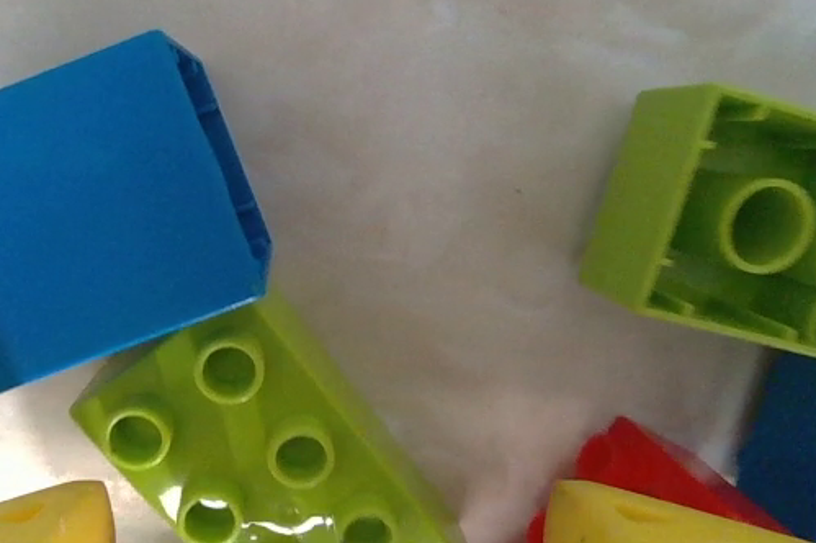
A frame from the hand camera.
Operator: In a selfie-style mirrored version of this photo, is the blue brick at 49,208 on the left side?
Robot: no
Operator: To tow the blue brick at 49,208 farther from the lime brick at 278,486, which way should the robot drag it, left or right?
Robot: left
